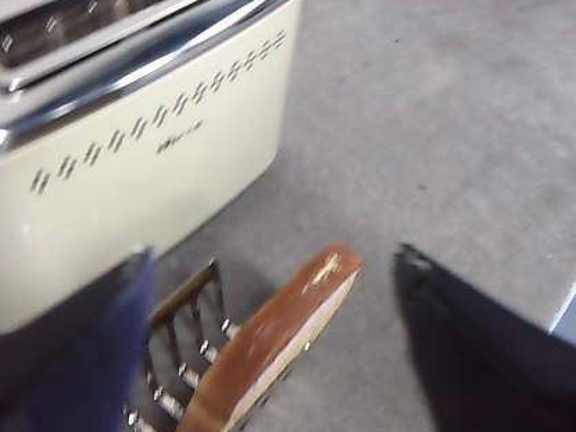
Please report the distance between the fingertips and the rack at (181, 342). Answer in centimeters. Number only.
28.0
